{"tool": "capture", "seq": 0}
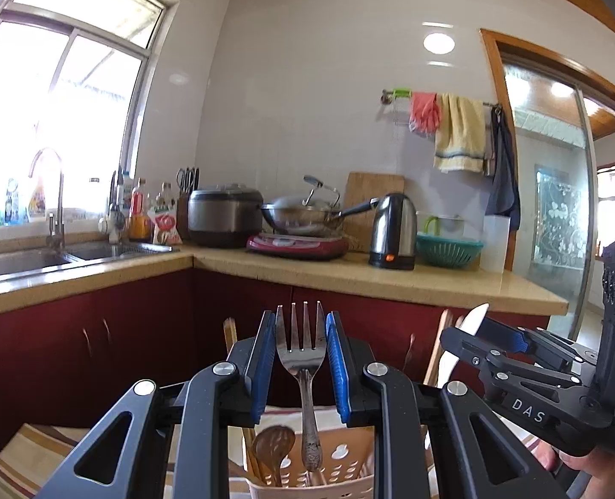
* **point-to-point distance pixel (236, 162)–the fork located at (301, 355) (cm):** 141
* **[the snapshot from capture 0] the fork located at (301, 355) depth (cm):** 12
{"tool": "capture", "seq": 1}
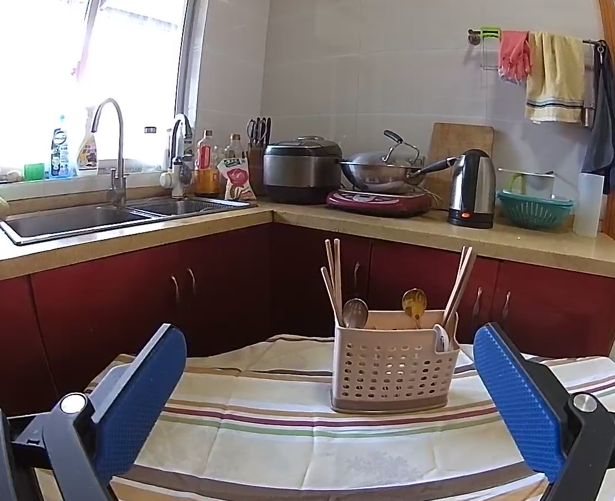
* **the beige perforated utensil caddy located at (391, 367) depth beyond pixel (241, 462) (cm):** 8
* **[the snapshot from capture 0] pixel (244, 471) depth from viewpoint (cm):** 14
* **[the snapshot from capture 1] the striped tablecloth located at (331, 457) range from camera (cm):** 40
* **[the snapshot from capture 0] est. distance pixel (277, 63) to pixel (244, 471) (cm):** 166
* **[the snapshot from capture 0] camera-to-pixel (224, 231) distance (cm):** 91
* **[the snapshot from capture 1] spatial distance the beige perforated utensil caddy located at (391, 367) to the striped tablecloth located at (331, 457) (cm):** 15
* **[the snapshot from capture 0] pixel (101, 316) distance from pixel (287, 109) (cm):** 124
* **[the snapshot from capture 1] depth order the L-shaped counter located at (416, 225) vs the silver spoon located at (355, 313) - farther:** L-shaped counter
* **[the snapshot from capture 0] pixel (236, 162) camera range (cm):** 137
